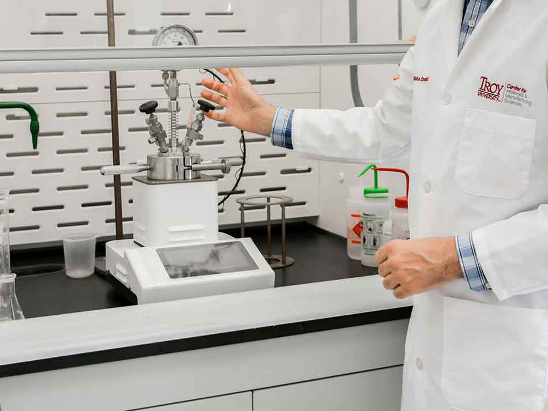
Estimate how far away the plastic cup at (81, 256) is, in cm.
202.5
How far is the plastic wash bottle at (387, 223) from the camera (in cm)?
211.1
